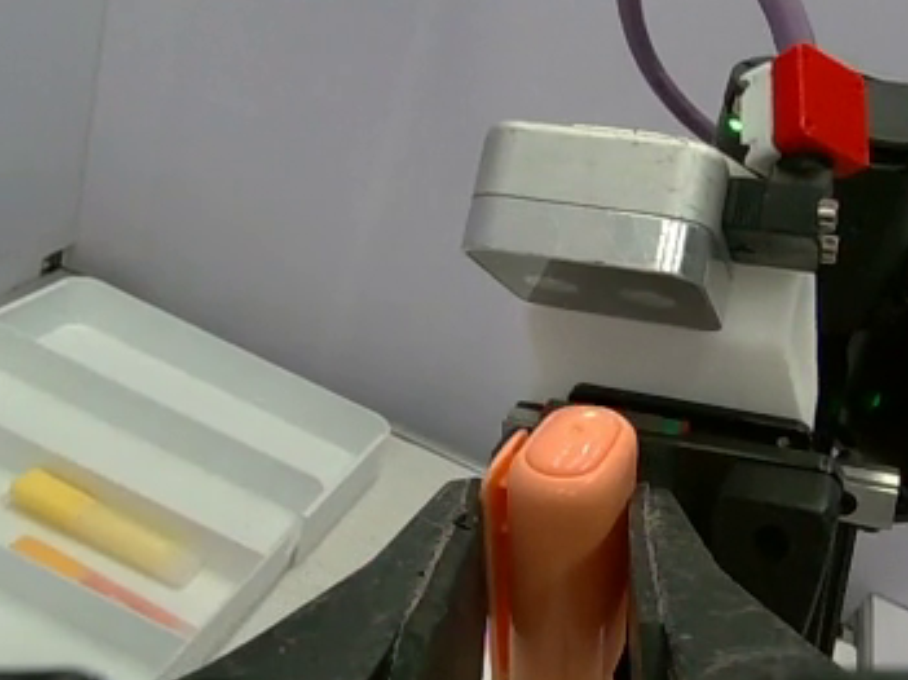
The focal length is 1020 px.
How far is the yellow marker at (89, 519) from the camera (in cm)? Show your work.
Real size ~ 11.7 cm
Edge pixels: (14, 482), (194, 572)
Apparent size = sqrt((194 - 14)**2 + (572 - 482)**2) = 201 px
Distance = focal length * real size / apparent size = 1020 * 11.7 / 201 = 59.4 cm
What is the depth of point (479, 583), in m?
0.135
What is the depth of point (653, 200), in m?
0.158
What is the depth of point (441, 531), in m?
0.121
